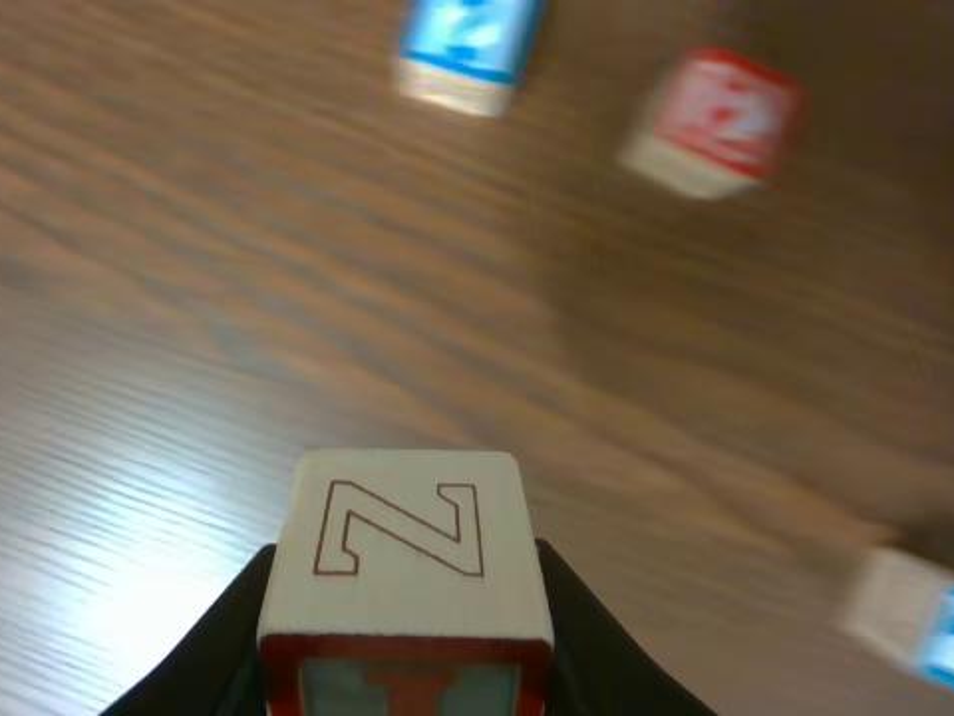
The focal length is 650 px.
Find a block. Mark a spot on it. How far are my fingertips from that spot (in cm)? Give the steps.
Where the fingertips would meet: pixel (392, 592), depth ≈ 9.5 cm
Block: pixel (406, 633), depth ≈ 6.6 cm
Forward = object depth - fingertip depth = 6.6 - 9.5 = -2.9 cm
Right of the fingertips ≈ 0.1 cm
Down from the fingertips ≈ -0.6 cm
Distance = √(forward² + right² + down²) = √((-2.9)² + 0.1² + (-0.6)²) = 3.0 cm
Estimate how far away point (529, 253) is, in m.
0.213
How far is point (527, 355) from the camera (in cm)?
21.5
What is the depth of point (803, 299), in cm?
21.2
